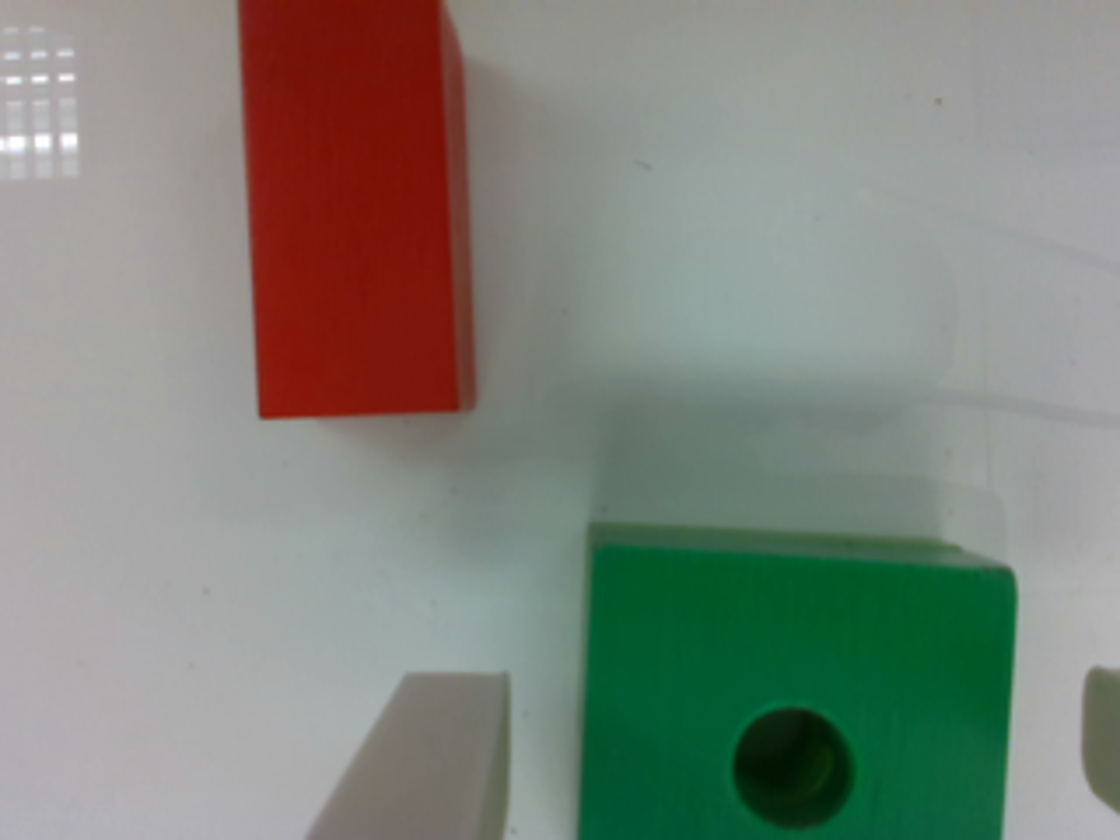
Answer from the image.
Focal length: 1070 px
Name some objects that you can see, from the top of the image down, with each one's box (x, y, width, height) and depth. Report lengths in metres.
red block: [242, 0, 234, 416]; 0.149 m
green block: [581, 525, 434, 315]; 0.154 m

